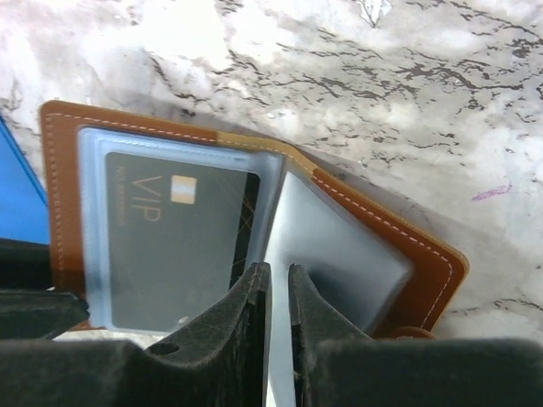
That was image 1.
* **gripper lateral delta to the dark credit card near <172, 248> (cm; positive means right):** -4
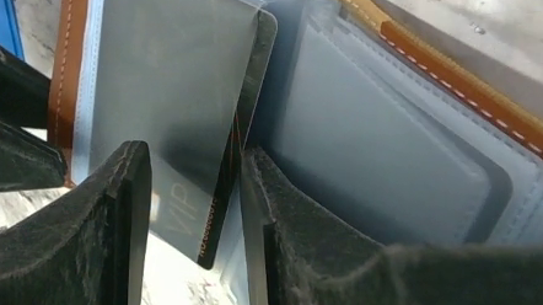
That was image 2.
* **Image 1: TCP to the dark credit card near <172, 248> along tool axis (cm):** 1
